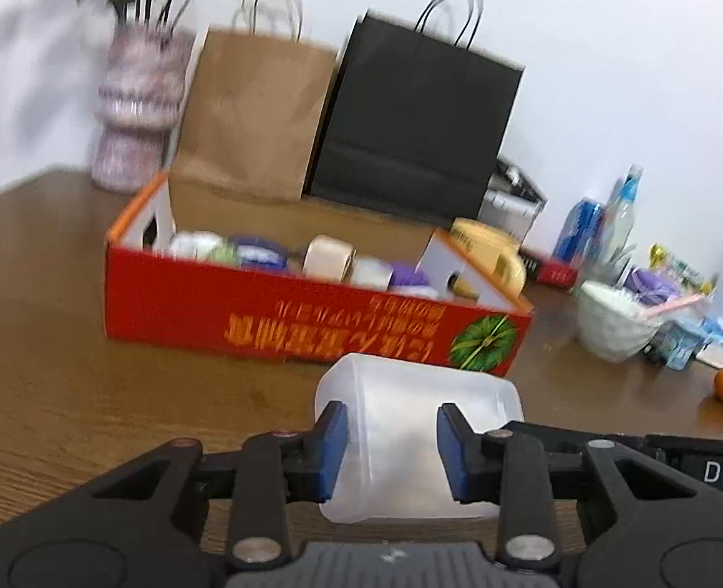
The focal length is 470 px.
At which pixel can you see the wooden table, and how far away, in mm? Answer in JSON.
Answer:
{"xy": [24, 382], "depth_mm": 222}

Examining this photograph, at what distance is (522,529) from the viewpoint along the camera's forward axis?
62 mm

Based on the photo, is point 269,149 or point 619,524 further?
point 269,149

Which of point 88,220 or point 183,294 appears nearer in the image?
point 183,294

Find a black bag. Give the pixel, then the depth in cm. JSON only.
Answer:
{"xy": [417, 120], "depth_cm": 62.4}

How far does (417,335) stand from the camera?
13.59 inches

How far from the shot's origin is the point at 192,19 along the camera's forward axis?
608 millimetres

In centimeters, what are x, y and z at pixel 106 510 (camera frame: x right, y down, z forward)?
(-4.3, 3.6, 6.4)

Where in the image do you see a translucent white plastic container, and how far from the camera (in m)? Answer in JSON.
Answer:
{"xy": [410, 414], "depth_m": 0.161}

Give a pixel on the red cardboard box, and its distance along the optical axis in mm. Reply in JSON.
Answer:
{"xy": [273, 320], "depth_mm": 311}

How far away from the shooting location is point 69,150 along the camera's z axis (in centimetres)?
65.6

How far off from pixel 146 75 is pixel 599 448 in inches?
25.53

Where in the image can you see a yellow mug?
(488, 261)

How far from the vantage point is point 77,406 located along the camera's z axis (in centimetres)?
22.5

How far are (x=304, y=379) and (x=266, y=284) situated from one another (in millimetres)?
72

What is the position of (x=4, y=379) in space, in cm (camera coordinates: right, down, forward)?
(-21.7, 5.0, 21.7)

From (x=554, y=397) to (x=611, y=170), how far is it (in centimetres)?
62.8

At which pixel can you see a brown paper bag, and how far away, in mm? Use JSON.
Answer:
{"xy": [261, 120], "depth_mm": 630}

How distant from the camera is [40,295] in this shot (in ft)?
1.00

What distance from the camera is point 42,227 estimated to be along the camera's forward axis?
41.4 cm

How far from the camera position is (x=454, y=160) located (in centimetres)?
65.1

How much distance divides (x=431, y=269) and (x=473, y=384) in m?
0.37

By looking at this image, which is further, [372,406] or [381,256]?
[381,256]
